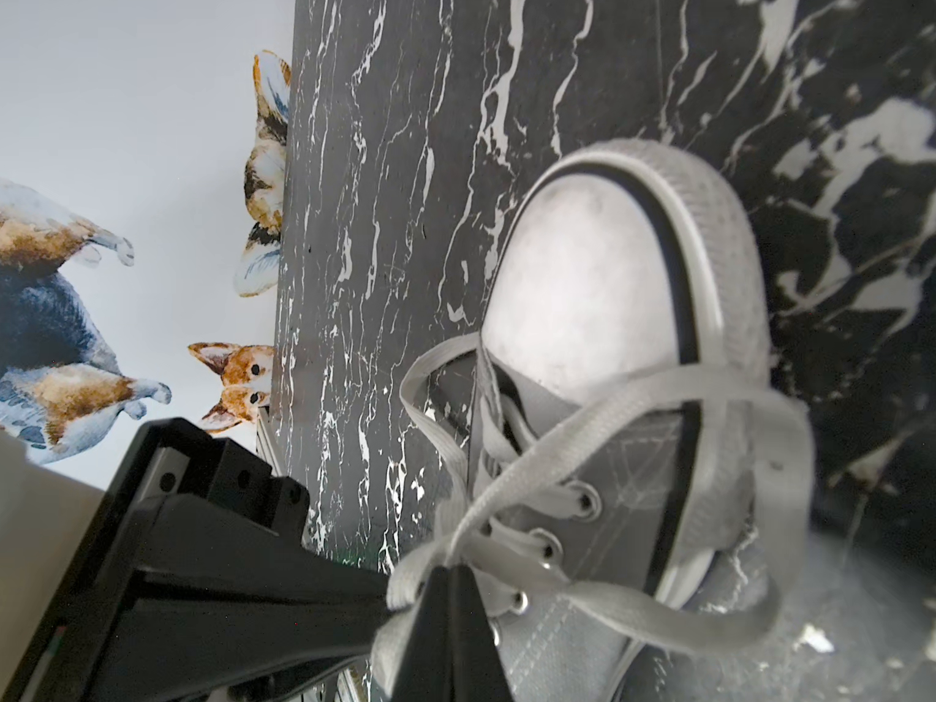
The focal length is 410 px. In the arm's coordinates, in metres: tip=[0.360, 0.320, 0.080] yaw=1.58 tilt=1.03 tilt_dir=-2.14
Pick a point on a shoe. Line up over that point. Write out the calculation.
Shoe: pixel (636, 430)
Where the gripper would land: (516, 574)
Error right in the picture ≈ 0.023 m
Error up in the picture ≈ 0.035 m
Picture right, in the arm's axes = (cos(yaw), sin(yaw)) = (cos(1.58), sin(1.58)) = (-0.009, 1.000)
Picture up, in the arm's axes = (-sin(yaw), cos(yaw)) = (-1.000, -0.009)
Move = error right × picture right + error up × picture up = 0.023 × (-0.009, 1.000) + 0.035 × (-1.000, -0.009) = (-0.035, 0.023) m
Target = tip + move = (0.360, 0.320) + (-0.035, 0.023) = (0.325, 0.343) m
Length of the move = √((-0.035)² + 0.023²) = 0.042 m
Already lined up (within 0.02 m)? 0.042 ≥ 0.02, so no
